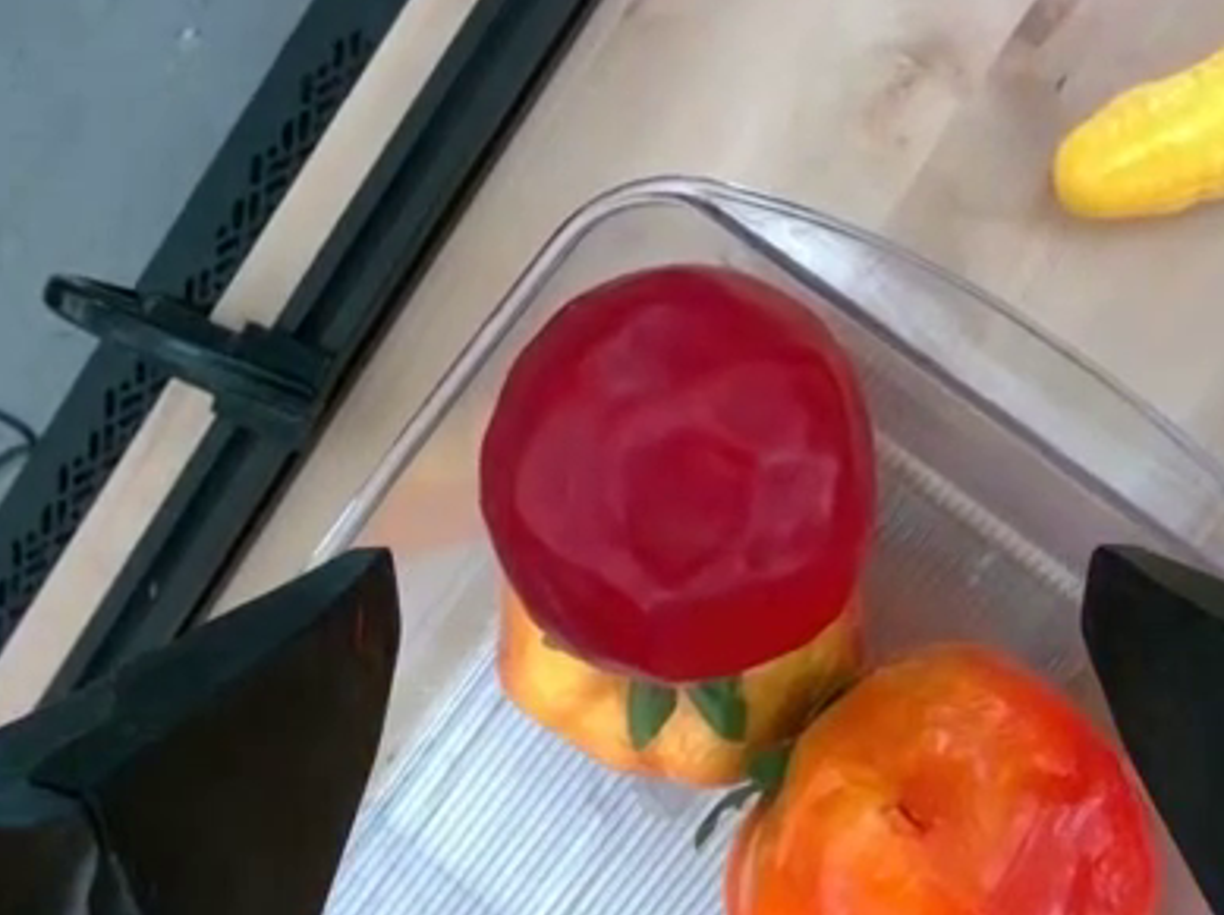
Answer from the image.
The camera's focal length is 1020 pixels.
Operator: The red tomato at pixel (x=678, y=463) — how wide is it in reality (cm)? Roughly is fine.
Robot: approx. 6 centimeters
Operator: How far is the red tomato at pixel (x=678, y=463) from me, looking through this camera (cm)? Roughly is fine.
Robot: approx. 15 centimeters
